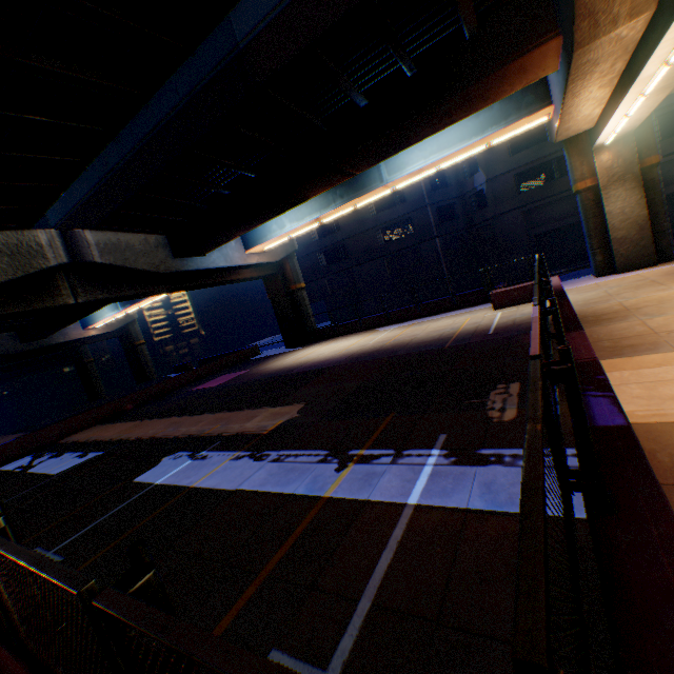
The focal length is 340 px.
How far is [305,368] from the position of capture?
17.5 meters

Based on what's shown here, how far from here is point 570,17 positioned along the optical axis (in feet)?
23.4

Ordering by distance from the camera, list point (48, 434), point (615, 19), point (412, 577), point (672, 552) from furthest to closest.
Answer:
point (48, 434) → point (615, 19) → point (412, 577) → point (672, 552)

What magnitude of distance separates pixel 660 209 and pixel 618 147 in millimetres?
3478

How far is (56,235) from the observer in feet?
45.6

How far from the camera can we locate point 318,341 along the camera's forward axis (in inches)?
1075

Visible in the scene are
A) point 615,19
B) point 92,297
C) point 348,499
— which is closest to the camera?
point 348,499

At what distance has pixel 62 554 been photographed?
6.30 meters

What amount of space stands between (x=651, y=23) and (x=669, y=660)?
11379 millimetres

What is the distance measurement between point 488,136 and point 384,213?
62.8 feet

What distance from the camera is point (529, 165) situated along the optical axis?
26547 mm

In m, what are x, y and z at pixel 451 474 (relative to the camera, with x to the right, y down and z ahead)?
(1.74, 2.09, 5.13)

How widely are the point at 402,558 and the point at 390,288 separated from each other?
32178mm

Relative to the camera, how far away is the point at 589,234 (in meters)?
17.3

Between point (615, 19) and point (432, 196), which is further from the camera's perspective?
point (432, 196)

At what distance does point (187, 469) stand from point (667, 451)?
929 cm

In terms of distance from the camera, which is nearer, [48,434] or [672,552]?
[672,552]

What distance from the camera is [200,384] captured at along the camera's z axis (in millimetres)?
23344

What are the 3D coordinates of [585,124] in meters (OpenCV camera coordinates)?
(10.29, -8.80, 13.98)

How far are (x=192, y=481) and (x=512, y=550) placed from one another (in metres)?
6.76

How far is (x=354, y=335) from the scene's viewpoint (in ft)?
80.2

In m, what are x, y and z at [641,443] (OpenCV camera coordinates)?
(4.10, 1.44, 4.53)

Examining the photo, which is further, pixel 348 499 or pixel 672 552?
pixel 348 499
